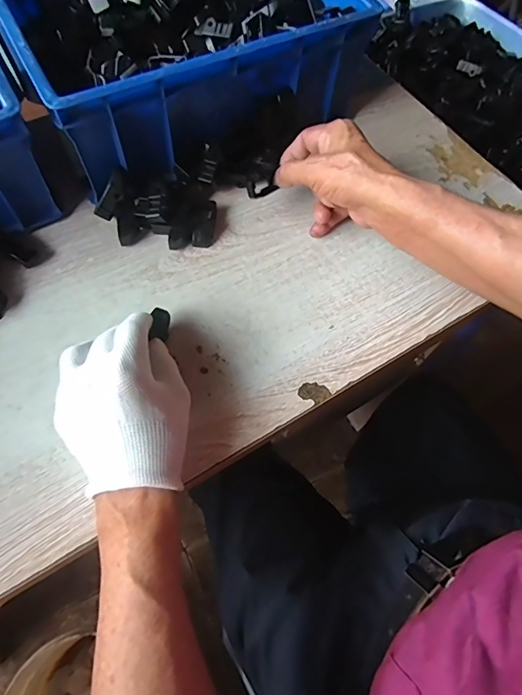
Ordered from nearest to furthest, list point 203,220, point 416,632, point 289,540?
point 416,632
point 203,220
point 289,540

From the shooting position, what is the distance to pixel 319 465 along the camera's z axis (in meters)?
1.117

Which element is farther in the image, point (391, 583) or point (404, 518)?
point (404, 518)

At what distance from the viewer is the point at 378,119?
0.534m

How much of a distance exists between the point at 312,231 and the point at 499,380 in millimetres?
954

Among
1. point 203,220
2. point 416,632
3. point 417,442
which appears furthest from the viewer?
point 417,442

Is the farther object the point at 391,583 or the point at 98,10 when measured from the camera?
the point at 98,10

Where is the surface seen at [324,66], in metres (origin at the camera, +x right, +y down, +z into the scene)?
(0.066, -0.294, 0.447)

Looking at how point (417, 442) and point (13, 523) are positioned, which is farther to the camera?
point (417, 442)

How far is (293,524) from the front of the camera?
552 mm

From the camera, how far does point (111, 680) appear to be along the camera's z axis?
0.266 metres

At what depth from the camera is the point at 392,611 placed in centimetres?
35.6

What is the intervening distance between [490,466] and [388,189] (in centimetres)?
59.4

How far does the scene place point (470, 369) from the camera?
1.198 meters

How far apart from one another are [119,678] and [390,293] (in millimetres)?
362

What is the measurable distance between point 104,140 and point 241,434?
0.954 feet

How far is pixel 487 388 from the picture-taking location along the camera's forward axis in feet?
3.926

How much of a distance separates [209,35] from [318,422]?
0.876 metres

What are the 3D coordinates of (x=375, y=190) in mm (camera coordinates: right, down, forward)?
(95, -131, 362)

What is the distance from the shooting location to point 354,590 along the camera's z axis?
406 millimetres

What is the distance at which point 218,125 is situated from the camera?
17.59 inches

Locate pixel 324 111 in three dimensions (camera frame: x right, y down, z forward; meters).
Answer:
(0.073, -0.272, 0.496)

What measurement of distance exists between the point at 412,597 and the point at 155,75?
1.530 feet
